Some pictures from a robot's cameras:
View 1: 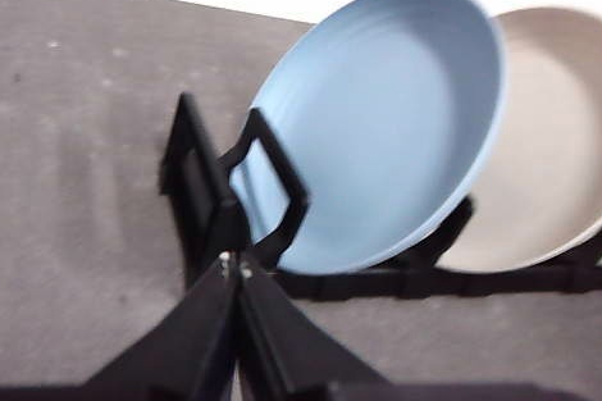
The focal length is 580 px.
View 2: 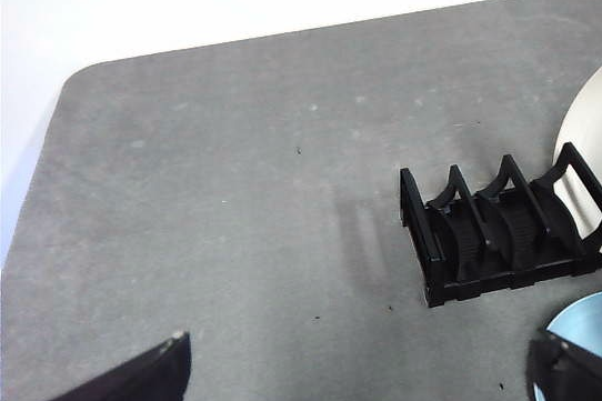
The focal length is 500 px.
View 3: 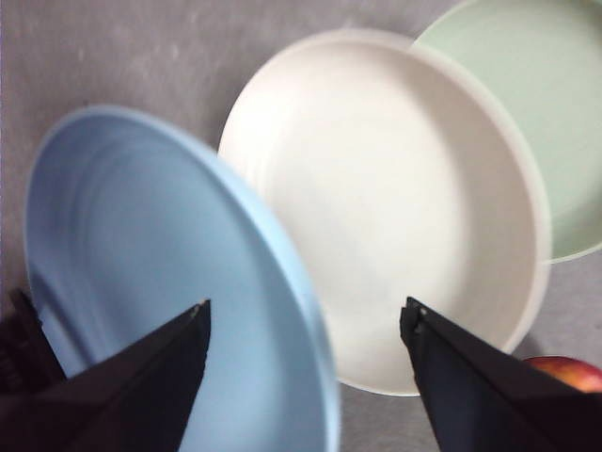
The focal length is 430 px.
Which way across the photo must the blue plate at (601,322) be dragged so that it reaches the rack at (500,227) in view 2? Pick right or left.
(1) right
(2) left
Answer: 2
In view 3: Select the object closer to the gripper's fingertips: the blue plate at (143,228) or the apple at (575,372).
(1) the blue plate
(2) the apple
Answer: 1
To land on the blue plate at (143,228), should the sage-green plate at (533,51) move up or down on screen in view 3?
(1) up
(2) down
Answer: 2
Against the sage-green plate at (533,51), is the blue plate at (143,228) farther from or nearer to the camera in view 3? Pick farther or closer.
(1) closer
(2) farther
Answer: 1
